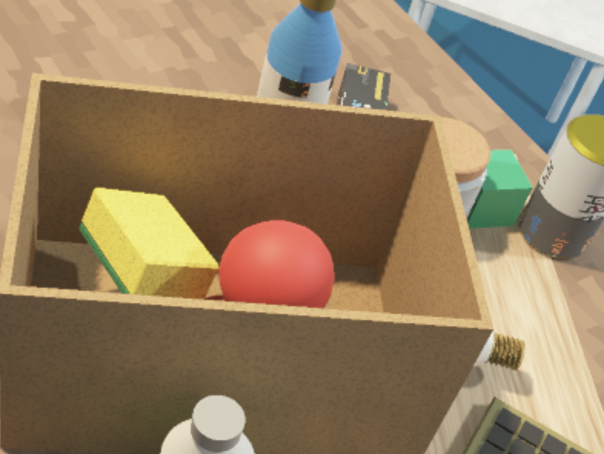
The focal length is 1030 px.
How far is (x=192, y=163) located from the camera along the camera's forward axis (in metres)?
0.782

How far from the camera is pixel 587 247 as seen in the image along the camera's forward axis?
3.169 ft

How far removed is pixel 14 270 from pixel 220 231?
252 millimetres

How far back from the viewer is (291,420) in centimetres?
70.0

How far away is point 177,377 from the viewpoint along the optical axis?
653mm

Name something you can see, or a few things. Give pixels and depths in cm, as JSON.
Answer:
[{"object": "sponge", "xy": [146, 245], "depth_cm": 70.6}, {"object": "can", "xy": [580, 185], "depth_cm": 88.1}]

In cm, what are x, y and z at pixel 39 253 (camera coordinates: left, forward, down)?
(21.3, 82.2, 2.1)

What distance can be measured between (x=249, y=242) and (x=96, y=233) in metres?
0.125

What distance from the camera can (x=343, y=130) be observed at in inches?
30.29

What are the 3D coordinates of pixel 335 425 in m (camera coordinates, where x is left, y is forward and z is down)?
(-0.023, 0.708, 0.137)

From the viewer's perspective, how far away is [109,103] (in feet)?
2.406

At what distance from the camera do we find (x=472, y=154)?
34.26 inches

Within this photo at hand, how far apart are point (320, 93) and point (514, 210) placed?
21.2cm

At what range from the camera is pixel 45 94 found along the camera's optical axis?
0.722 m
